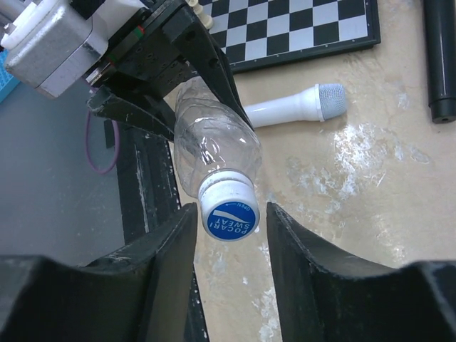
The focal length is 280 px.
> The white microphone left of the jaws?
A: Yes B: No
B
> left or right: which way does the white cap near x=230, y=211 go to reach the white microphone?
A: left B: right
B
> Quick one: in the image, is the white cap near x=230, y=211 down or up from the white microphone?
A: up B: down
B
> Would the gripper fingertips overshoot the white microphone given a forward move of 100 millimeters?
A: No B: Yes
A
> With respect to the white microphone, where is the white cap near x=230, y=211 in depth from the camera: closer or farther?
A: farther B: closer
B
